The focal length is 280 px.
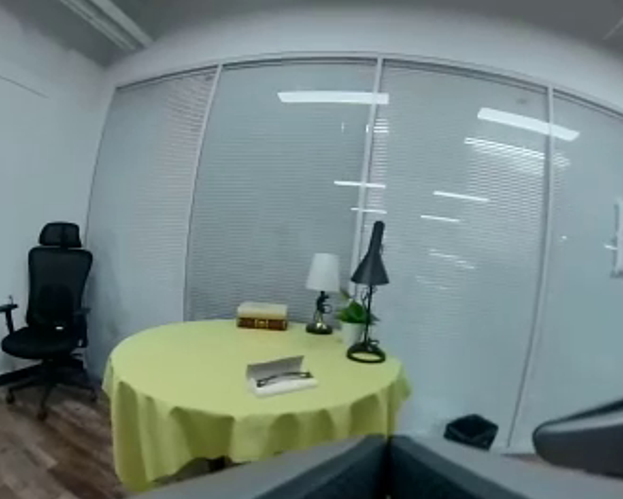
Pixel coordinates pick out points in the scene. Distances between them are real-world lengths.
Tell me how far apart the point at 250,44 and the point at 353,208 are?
4.840ft

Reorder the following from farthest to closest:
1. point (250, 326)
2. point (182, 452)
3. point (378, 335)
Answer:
1. point (378, 335)
2. point (250, 326)
3. point (182, 452)

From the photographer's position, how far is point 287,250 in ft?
5.579

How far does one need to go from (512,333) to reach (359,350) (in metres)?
0.989

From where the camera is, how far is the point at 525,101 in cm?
140.5

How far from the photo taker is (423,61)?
5.164 feet

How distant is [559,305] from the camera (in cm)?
123.2

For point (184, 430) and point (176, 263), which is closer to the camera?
point (184, 430)

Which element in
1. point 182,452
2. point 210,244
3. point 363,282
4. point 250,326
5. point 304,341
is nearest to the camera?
point 182,452

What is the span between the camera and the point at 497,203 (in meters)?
1.397

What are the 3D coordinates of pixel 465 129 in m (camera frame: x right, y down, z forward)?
(0.870, -0.743, 1.490)

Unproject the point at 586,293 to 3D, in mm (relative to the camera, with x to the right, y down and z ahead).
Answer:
(1612, 214, 1188)

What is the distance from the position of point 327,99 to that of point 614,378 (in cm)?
261.7

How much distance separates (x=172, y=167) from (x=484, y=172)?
79.62 inches

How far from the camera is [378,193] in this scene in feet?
5.216

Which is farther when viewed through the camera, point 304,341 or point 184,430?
point 304,341

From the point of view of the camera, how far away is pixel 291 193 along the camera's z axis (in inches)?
68.04

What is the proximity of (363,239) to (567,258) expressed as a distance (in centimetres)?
123.2

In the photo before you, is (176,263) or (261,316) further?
(176,263)

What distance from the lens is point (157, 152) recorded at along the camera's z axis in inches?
80.48

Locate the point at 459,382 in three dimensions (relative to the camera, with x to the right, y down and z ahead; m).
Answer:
(0.824, 0.753, 1.349)

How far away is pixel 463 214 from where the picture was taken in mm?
1444

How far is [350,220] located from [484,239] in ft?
2.526
